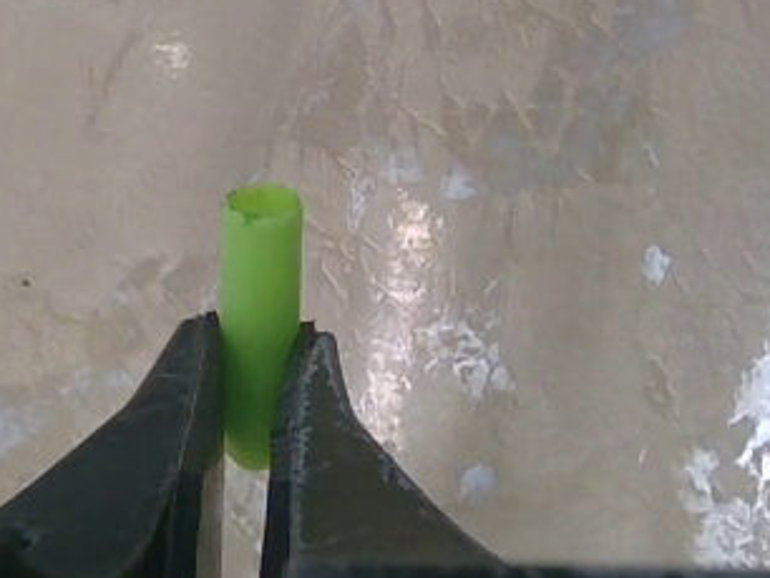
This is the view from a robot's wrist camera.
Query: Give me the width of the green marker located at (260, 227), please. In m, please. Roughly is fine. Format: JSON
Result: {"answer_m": 0.01}
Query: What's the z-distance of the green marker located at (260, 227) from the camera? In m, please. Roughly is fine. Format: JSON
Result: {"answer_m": 0.13}
